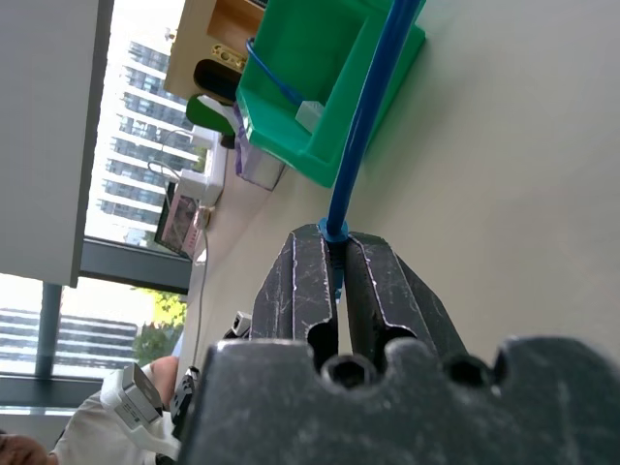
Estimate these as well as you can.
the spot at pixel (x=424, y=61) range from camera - 235 millimetres
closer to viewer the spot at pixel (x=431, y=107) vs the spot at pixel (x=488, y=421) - The spot at pixel (x=488, y=421)
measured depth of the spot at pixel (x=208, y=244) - 746 millimetres
